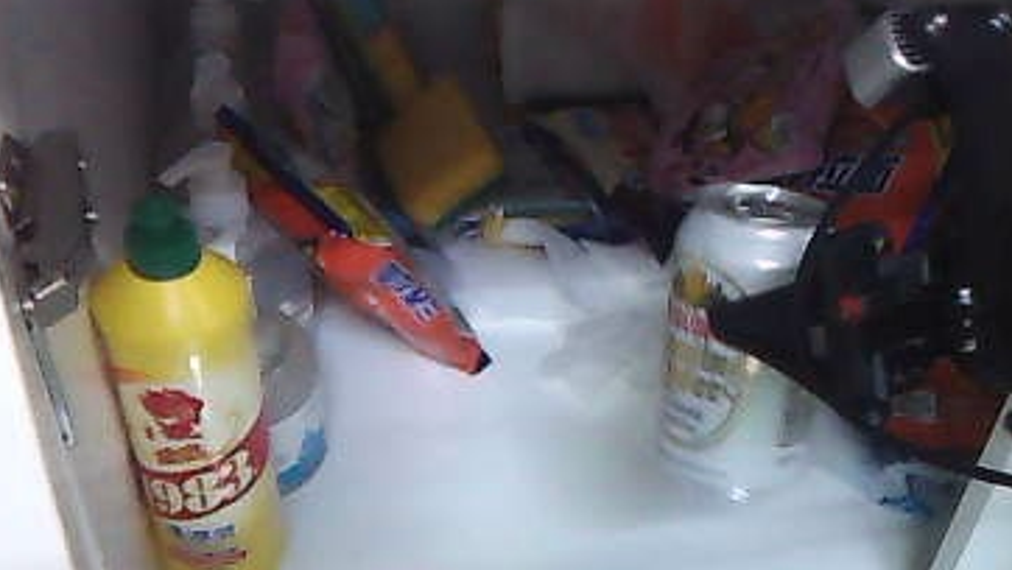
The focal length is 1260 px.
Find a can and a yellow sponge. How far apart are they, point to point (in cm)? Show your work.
Can: pixel (733, 414), depth ~ 51.0 cm
Yellow sponge: pixel (443, 157), depth ~ 87.5 cm
Offset in the image plane ~ 24.9 cm
Depth offset = 87.5 - 51.0 = 36.5 cm
Distance = sqrt(offset in the image plane**2 + depth offset**2) = sqrt(24.9**2 + 36.5**2) = 44.2 cm
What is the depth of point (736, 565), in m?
0.724
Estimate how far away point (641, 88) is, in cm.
100.4
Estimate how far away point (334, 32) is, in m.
0.892
